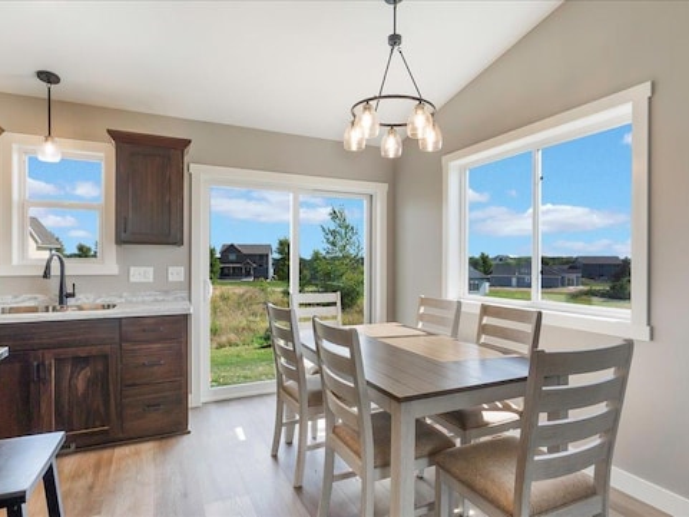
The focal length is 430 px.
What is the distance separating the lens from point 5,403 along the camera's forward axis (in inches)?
104

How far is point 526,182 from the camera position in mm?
3144

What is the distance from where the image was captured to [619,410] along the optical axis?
141 centimetres

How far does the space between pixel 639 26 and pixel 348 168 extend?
8.32 ft

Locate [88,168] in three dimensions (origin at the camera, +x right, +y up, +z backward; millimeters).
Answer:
(-1985, 700, -3409)

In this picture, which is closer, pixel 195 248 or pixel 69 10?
pixel 69 10

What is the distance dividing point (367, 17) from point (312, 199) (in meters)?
1.81

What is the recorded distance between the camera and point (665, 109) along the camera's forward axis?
2.15 metres

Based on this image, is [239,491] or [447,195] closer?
[239,491]

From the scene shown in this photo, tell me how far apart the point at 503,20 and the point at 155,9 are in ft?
7.04

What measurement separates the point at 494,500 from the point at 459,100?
303cm

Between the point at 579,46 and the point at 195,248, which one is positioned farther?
the point at 195,248

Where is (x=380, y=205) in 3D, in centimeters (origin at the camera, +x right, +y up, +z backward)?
(37, 54, -438)

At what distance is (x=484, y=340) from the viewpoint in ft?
8.46

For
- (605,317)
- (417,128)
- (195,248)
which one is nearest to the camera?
(417,128)

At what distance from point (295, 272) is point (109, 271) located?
1.52 m

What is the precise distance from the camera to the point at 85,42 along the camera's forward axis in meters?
2.72

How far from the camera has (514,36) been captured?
116 inches

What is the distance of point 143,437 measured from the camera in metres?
2.93

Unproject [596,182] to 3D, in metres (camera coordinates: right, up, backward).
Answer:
(1.56, 0.47, -2.64)

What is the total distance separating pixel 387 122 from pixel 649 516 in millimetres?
3258

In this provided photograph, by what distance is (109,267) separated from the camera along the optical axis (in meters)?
3.39

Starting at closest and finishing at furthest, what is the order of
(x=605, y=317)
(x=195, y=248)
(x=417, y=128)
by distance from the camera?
(x=417, y=128) → (x=605, y=317) → (x=195, y=248)
